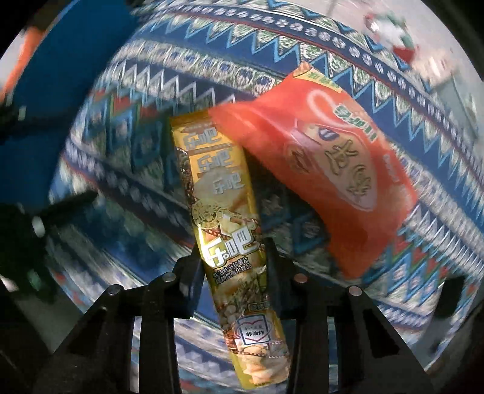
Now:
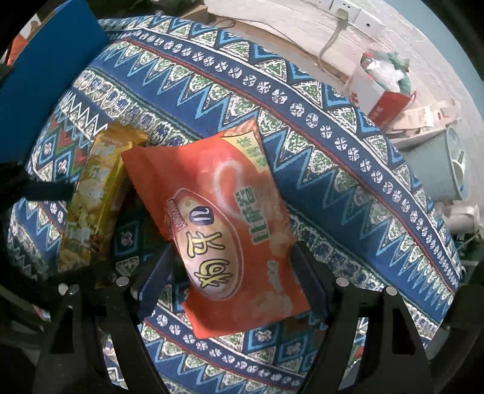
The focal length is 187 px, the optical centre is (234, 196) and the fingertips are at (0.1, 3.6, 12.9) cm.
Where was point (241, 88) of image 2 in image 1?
[306, 37]
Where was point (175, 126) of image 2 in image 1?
[257, 69]
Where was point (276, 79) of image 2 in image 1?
[325, 28]
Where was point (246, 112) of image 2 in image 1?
[317, 55]
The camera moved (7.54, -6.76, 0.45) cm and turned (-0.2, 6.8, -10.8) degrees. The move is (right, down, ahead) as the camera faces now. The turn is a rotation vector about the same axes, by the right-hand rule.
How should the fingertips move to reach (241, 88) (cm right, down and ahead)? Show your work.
Same point in image 1: (306, 37)
Lens distortion: too large to triangulate
Depth by eye ≈ 13.6 cm
Right of the camera ≈ 0.6 cm
Down from the camera ≈ -8.9 cm
Offset = (right, down, depth) − fingertips = (0.6, -8.9, 13.6) − (0.1, 3.6, 12.9) = (0.5, -12.5, 0.7) cm
Would closing now pinch that exact spot? no
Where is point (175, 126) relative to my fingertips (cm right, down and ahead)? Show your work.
Same point in image 1: (257, 69)
Lens distortion: too large to triangulate
Depth by eye ≈ 14.6 cm
Right of the camera ≈ -5.0 cm
Down from the camera ≈ -5.9 cm
Offset = (right, down, depth) − fingertips = (-5.0, -5.9, 14.6) − (0.1, 3.6, 12.9) = (-5.1, -9.5, 1.7) cm
Would closing now pinch that exact spot? no
